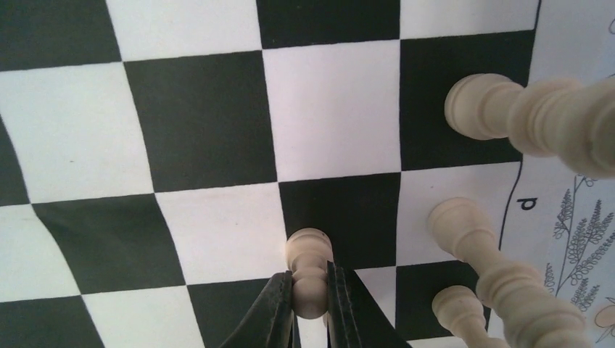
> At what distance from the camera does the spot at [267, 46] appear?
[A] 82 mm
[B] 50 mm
A
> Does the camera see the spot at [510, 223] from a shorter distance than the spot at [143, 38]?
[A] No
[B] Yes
A
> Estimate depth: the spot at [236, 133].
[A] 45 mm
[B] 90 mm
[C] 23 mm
B
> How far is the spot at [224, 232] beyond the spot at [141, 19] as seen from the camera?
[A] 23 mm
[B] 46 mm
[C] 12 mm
A
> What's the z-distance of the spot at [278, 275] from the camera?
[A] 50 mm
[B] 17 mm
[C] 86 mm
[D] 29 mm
C
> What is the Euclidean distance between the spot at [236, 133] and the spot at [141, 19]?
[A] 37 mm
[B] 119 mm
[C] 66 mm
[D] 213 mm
A
